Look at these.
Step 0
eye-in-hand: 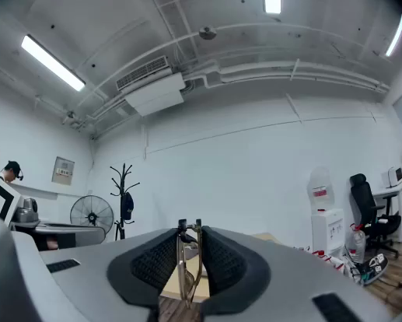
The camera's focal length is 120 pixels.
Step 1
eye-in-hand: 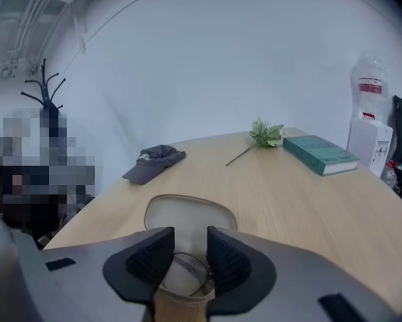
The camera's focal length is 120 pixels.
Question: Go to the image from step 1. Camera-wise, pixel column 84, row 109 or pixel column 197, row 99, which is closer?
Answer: pixel column 197, row 99

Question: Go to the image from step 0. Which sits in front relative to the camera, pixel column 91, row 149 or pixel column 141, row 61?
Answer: pixel column 141, row 61

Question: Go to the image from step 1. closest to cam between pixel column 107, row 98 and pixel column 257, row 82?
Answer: pixel column 257, row 82

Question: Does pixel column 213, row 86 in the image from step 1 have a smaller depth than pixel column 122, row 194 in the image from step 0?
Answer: yes

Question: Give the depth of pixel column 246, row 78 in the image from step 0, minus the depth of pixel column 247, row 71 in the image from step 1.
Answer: 0.99m

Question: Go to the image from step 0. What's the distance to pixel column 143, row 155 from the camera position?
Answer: 2.14m

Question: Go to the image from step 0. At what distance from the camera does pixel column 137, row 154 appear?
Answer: 2.20m

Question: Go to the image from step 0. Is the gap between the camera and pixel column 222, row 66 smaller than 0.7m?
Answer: no

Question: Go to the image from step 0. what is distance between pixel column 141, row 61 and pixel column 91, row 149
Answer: 2.71m

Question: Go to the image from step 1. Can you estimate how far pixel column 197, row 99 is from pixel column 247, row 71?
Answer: 0.42m

